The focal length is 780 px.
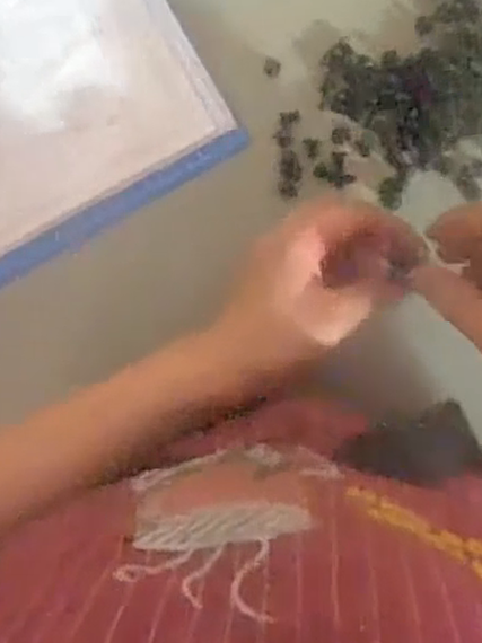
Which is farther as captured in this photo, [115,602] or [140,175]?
[140,175]

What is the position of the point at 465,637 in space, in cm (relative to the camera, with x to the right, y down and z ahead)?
(6.3, 8.9, 24.2)

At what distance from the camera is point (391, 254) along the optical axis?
445 millimetres

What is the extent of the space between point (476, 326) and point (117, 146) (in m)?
0.254

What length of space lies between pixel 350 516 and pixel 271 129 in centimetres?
29.1

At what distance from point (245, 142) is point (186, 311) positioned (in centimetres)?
11.7

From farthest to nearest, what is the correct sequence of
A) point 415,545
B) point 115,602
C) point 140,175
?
point 140,175
point 415,545
point 115,602

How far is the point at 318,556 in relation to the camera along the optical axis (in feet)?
0.876

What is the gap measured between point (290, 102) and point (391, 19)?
86 mm

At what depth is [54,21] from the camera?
0.496m

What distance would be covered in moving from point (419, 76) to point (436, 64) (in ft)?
0.041

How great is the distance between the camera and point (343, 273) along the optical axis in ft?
1.436

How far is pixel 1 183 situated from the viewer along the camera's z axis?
49.4cm

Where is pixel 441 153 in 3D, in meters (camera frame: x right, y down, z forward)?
(0.127, -0.109, 0.505)

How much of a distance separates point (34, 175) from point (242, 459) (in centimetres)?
27.4

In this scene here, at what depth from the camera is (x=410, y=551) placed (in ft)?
0.908

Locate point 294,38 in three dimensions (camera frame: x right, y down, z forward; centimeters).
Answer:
(3.5, -19.1, 51.4)

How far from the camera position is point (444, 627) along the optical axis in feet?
0.796

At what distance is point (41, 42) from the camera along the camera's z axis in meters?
0.497

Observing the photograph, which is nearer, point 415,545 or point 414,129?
point 415,545

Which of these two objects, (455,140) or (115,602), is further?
(455,140)

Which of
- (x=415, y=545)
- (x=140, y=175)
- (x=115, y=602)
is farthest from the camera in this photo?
(x=140, y=175)

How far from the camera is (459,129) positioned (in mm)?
505
